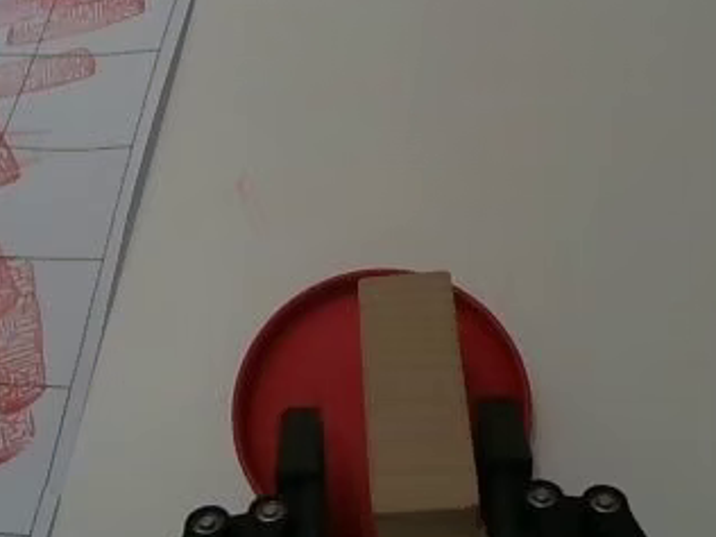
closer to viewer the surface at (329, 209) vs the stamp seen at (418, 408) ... stamp seen at (418, 408)
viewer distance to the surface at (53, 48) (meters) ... 0.254
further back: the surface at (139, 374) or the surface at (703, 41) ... surface at (703, 41)
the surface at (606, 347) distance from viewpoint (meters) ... 0.203
